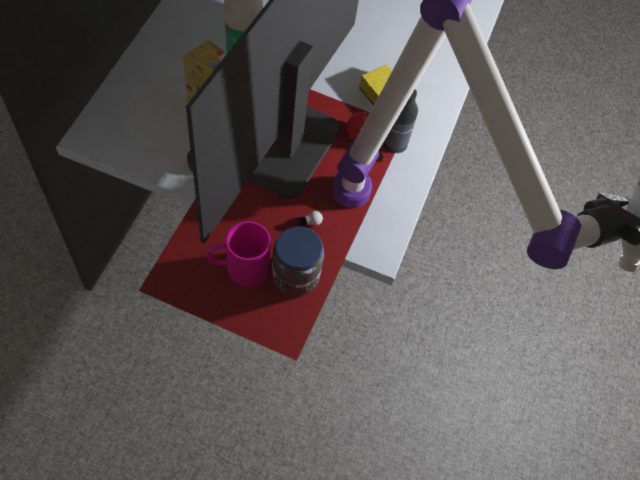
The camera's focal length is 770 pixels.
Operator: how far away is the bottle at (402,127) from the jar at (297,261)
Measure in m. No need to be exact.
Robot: I'd say 0.4 m.
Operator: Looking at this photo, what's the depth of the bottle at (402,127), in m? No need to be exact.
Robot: Somewhere near 1.5 m.
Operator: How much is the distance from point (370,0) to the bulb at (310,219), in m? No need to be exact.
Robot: ~0.6 m
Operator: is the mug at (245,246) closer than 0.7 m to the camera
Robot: No.
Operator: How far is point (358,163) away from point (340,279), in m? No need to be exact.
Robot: It's about 0.9 m.
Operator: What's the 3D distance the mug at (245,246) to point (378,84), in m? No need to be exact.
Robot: I get 0.5 m.
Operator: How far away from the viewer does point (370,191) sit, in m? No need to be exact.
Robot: About 1.5 m.
